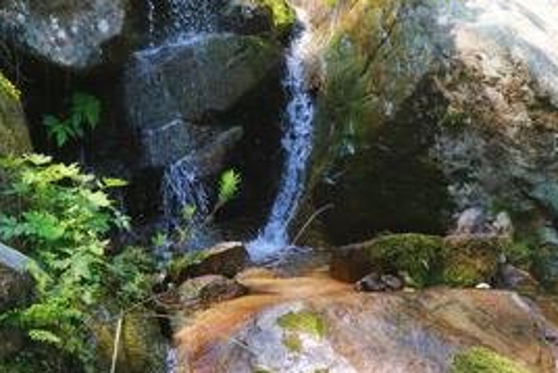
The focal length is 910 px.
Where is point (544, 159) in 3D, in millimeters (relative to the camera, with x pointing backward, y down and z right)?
(-6833, -201, 1892)

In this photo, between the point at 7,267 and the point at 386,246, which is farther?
the point at 386,246

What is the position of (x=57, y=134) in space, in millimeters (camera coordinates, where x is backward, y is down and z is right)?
(-7018, -412, -1755)

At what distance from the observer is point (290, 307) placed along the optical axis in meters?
5.48

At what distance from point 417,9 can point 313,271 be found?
2.21m

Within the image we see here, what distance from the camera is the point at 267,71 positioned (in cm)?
809

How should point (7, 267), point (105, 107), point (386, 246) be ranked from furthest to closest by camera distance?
point (105, 107) > point (386, 246) > point (7, 267)

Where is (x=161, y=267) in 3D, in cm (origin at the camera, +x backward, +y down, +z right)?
(-623, 56, -82)

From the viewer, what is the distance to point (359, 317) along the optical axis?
17.6 ft

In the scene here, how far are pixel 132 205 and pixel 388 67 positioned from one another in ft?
7.95

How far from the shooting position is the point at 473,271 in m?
6.26

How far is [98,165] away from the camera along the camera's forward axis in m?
7.57

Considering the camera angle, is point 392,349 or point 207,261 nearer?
point 392,349

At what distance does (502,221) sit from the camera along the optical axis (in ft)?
22.4

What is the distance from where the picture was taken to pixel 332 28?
8.25 m

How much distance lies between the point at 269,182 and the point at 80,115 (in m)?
1.95

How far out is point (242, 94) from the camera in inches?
314

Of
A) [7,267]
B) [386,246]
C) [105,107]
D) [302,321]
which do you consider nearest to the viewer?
[7,267]

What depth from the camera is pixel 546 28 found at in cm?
728

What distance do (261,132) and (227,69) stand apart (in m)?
0.71

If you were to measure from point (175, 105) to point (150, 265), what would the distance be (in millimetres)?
2126

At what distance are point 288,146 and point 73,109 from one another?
2.06 meters

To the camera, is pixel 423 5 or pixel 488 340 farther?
pixel 423 5
